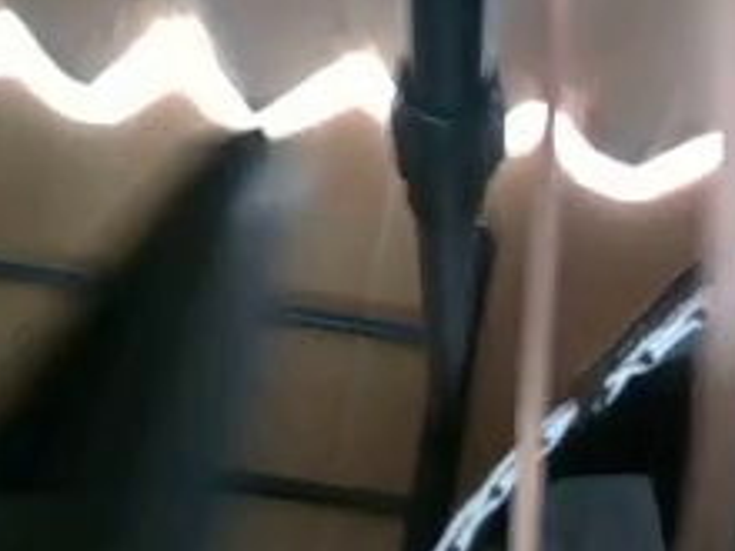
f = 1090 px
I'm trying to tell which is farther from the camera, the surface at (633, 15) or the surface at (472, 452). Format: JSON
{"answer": "surface at (472, 452)"}
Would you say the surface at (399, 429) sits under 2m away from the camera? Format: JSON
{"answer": true}
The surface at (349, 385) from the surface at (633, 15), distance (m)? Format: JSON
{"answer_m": 0.412}
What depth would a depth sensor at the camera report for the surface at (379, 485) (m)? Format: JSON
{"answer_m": 0.977}
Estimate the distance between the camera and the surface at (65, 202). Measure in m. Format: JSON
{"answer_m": 1.051}
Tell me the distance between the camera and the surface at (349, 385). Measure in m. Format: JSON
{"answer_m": 0.999}
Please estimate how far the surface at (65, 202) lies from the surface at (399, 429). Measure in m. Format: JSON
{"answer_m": 0.370}
